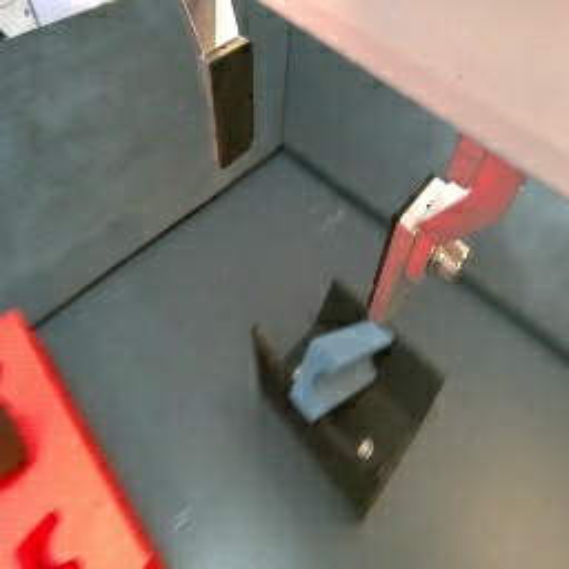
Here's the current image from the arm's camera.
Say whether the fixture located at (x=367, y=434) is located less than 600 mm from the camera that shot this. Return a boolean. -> true
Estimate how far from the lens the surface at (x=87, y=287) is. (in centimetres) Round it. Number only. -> 40
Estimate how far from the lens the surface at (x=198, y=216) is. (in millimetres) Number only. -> 457
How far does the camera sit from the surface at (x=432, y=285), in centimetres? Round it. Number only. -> 38
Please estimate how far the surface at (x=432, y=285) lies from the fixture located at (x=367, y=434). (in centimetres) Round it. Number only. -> 16
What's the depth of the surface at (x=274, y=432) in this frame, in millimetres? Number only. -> 305
